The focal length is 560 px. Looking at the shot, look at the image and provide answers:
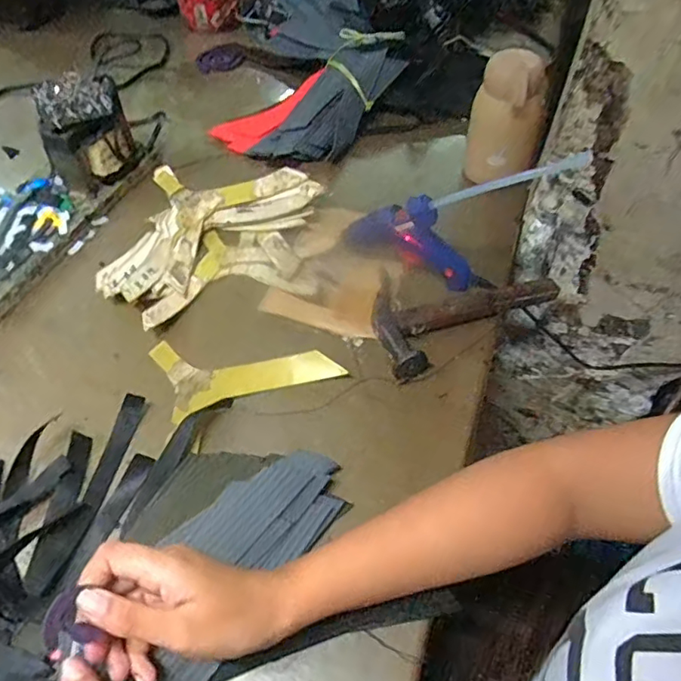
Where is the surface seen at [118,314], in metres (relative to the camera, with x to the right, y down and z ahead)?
(-0.214, -0.025, 0.539)

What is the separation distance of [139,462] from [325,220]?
328mm

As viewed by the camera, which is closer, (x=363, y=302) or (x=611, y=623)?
(x=611, y=623)

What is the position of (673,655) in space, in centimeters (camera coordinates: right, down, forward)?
(14.4, 13.6, 24.1)

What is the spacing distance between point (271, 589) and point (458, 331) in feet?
0.944

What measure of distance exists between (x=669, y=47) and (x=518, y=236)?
0.272 m

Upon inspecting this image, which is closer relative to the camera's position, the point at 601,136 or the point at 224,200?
the point at 601,136

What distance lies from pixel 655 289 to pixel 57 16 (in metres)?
0.936

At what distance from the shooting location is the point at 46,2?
86.9 centimetres

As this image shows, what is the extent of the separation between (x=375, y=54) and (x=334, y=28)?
0.081 metres

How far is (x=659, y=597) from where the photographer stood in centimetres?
26.4

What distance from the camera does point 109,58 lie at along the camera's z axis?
82.7 cm

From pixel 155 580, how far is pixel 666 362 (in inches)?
21.11

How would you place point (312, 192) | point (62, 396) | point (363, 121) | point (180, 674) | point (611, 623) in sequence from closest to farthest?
1. point (611, 623)
2. point (180, 674)
3. point (62, 396)
4. point (312, 192)
5. point (363, 121)

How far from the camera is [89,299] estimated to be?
1.816ft

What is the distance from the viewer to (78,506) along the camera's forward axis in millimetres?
432

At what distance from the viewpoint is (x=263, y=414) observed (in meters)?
0.480

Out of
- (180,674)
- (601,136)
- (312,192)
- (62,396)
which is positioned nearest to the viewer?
(180,674)

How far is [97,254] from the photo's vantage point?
1.989 feet

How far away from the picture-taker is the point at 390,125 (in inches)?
28.97

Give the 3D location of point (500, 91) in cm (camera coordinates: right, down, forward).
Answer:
(17.0, -26.5, 59.5)

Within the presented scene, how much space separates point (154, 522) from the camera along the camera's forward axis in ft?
1.402

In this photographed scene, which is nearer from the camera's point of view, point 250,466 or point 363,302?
point 250,466
